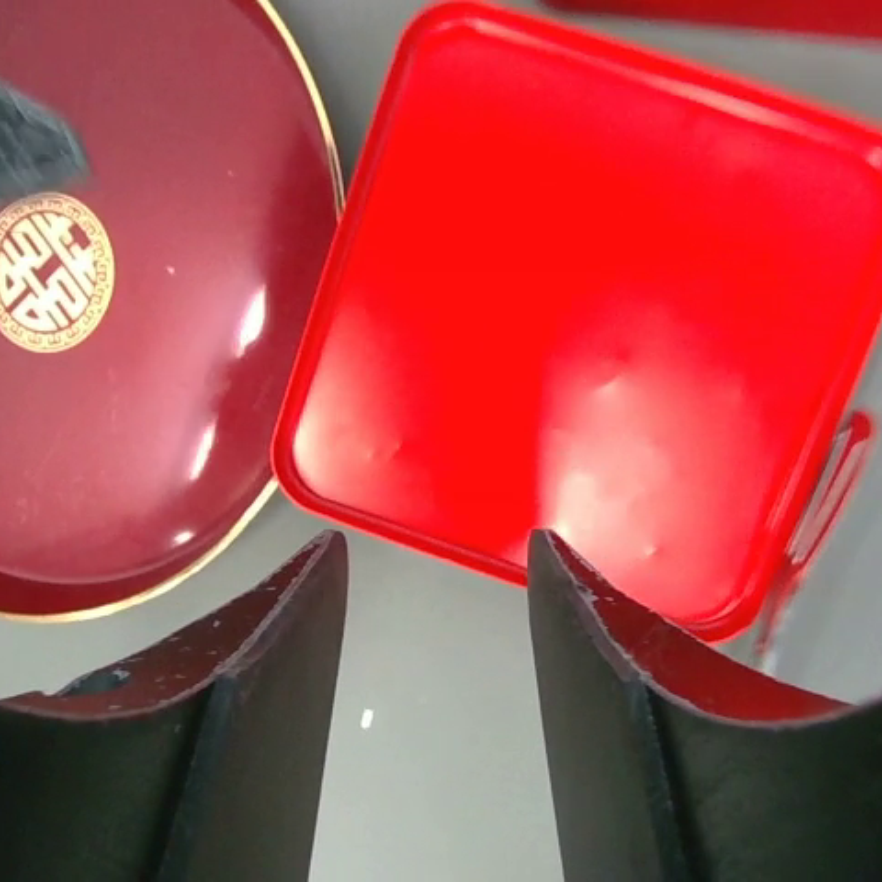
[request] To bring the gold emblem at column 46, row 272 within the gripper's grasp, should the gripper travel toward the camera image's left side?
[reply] yes
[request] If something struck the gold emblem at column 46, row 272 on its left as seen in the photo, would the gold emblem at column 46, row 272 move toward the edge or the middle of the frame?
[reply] the middle
